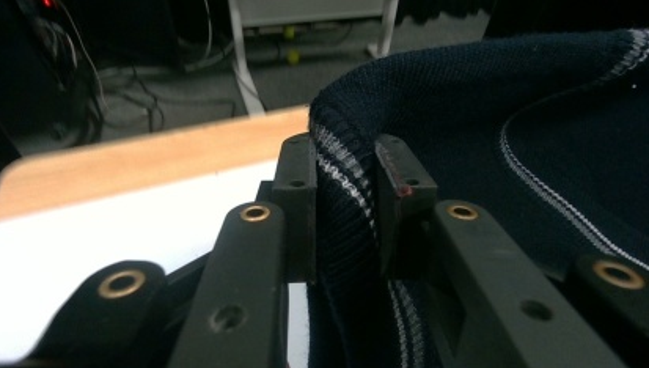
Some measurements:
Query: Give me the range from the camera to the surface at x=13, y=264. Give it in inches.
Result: ~9.9 in.
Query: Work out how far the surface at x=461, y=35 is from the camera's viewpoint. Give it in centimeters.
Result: ~210.3 cm.
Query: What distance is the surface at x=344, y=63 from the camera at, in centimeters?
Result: ~179.2 cm.
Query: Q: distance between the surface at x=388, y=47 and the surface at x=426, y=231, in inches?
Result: ~72.7 in.
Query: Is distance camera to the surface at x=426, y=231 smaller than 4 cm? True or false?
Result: False.
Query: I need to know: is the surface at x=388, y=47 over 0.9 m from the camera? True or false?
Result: True.
